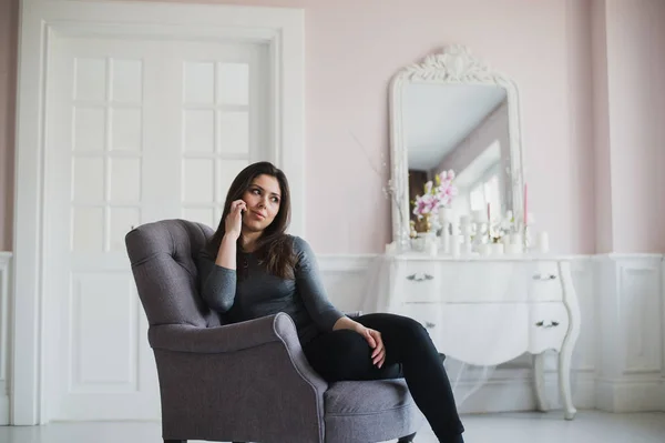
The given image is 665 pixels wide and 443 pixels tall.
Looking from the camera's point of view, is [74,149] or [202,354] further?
[74,149]

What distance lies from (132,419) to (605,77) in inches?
117

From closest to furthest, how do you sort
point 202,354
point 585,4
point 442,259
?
point 202,354, point 442,259, point 585,4

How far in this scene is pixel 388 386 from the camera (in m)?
2.12

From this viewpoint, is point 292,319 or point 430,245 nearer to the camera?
point 292,319

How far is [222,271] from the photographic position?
228 centimetres

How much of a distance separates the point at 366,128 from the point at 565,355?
149 cm

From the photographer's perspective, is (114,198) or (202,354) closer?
(202,354)

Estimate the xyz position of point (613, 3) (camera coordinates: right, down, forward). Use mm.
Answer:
(1479, -1144, 4012)

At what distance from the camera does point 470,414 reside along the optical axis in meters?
3.83

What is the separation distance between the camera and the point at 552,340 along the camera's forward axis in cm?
354

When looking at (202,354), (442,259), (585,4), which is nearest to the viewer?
(202,354)

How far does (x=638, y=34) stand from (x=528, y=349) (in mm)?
1823

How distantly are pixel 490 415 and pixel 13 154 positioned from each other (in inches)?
105

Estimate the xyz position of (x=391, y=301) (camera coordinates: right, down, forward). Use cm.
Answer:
(27, 36, 342)

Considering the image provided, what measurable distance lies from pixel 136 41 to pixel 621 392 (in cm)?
305

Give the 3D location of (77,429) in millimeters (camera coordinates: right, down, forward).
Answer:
(-1174, 952, 3500)

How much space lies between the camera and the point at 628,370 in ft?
12.8

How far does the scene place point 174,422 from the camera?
2.11 meters

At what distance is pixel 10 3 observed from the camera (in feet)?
12.4

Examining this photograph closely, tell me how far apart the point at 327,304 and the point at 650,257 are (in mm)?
2309

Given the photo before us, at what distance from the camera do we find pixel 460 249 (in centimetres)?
384

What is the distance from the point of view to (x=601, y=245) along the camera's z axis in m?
4.01
